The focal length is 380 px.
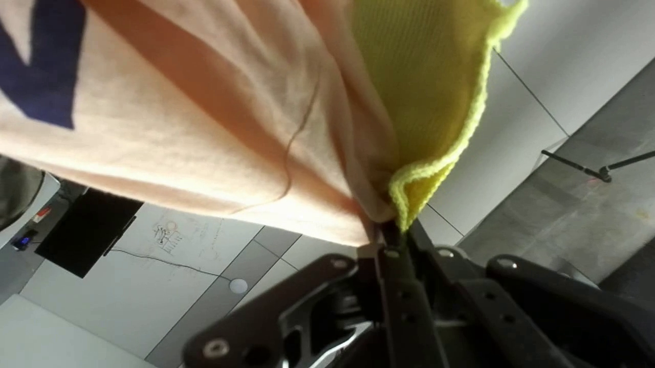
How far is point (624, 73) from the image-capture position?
8.556 ft

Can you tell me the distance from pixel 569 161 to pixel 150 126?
3.038 m

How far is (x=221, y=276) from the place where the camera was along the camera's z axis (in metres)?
3.122

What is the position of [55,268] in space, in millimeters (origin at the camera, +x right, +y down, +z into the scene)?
(-2115, 639, 2899)

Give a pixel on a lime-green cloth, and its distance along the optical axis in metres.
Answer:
[424, 86], 0.155 metres

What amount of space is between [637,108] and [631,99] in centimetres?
10.0

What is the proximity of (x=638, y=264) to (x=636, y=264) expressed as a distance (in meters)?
0.011

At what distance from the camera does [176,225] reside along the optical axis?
9.435 ft

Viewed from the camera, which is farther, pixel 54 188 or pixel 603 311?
pixel 54 188

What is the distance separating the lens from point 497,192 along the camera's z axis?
9.413ft

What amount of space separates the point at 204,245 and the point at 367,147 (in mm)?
3023

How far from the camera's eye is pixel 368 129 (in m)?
0.156

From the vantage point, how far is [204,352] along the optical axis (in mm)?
83

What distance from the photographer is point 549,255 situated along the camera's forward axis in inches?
93.95

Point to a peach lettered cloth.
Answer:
(230, 117)

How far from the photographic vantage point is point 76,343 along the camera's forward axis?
305.3cm

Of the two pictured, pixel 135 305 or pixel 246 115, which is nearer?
pixel 246 115

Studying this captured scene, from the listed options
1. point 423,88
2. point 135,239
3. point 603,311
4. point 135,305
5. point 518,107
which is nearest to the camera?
point 603,311

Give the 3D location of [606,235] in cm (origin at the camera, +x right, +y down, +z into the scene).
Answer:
(159.9, 28.5, 216.4)
